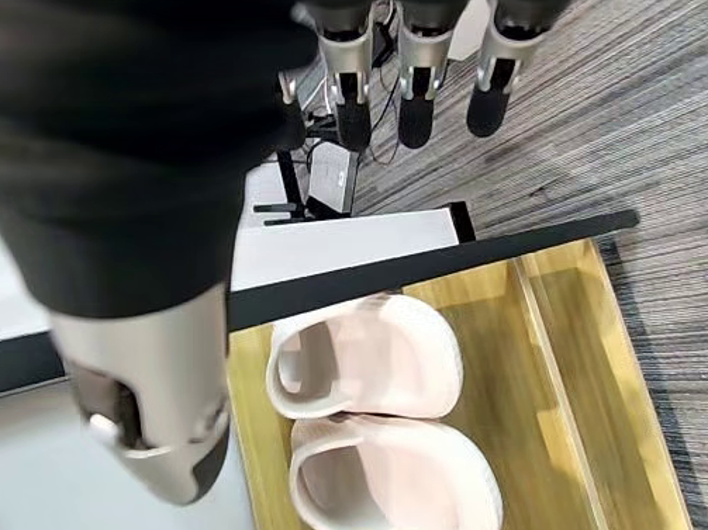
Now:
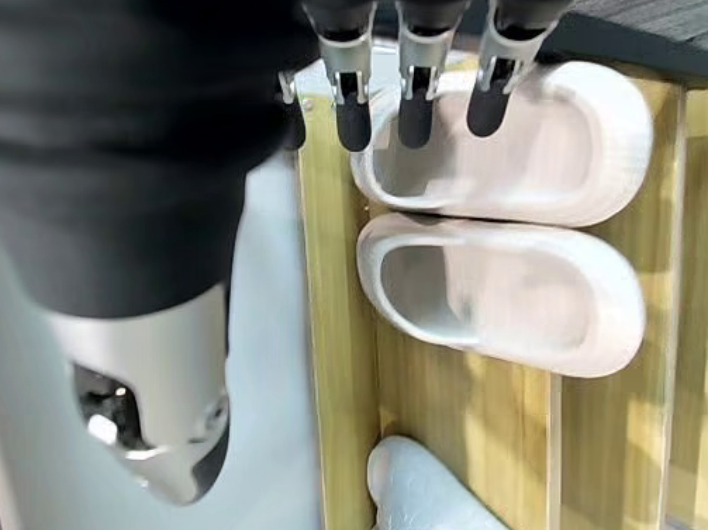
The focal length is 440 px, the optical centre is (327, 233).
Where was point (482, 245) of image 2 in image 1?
[378, 440]
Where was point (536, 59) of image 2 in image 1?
[372, 296]
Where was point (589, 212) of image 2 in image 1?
[436, 410]
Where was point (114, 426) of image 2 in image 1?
on the gripper
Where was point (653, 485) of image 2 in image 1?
out of view
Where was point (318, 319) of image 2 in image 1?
[273, 522]
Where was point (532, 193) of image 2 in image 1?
[399, 394]
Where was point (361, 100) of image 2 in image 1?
on the gripper
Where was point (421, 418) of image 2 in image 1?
out of view
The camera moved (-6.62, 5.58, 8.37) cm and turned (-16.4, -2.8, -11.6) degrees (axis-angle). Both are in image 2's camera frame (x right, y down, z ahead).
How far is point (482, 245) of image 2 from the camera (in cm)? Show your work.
Match in image 1: (378, 440)
Lens distortion: small
With the camera's turn undone = (378, 440) rotated by (16.4, 2.8, 11.6) degrees = (367, 310)
Disparity in x = 367 - 482 = -115 px
Pixels from centre = 367 - 327 = 40 px
Depth = (focal length * move right - pixels from centre * move ahead) / disparity = (440 * (-6.62) - 40 * 8.37) / (-115) = (-2912.8 - 334.8) / (-115) = -3247.6 / (-115) = 28.2 cm
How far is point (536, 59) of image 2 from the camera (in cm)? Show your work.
Match in image 1: (372, 296)
Lens distortion: small
With the camera's turn undone = (372, 296) rotated by (16.4, 2.8, 11.6) degrees = (393, 180)
Disparity in x = 393 - 536 = -143 px
Pixels from centre = 393 - 327 = 66 px
Depth = (focal length * move right - pixels from centre * move ahead) / disparity = (440 * (-6.62) - 66 * 8.37) / (-143) = (-2912.8 - 552.42) / (-143) = -3465.22 / (-143) = 24.2 cm
